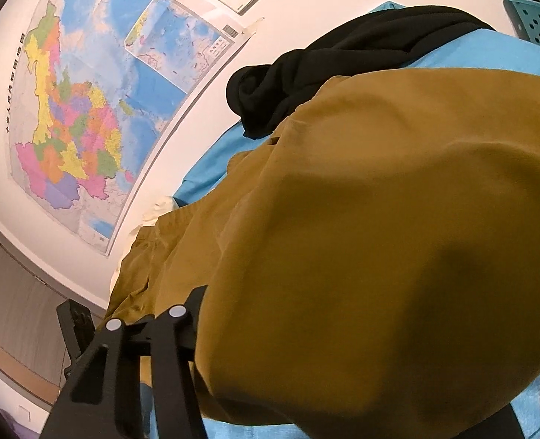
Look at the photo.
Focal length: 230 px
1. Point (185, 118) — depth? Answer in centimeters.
37.7 centimeters.
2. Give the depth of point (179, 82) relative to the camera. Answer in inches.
12.7 inches.
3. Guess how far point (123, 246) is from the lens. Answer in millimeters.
673 millimeters.
